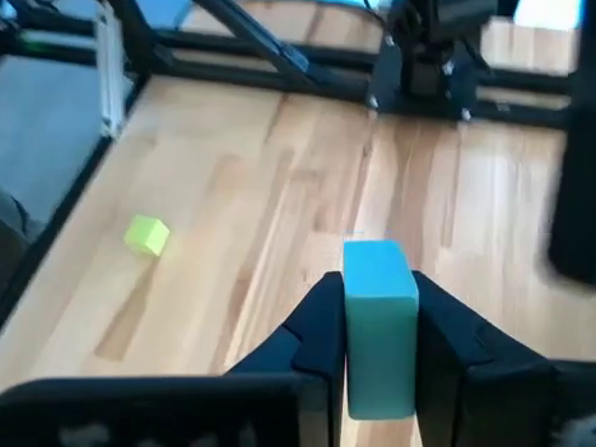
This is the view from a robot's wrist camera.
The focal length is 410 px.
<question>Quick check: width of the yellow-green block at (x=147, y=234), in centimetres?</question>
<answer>3.7 centimetres wide.</answer>
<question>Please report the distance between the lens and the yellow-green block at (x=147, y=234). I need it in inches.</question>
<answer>Somewhere near 16.5 inches.</answer>
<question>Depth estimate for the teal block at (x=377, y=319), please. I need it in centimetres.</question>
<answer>The depth is 8.2 centimetres.</answer>
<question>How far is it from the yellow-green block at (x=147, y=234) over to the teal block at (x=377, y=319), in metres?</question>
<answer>0.390 metres</answer>
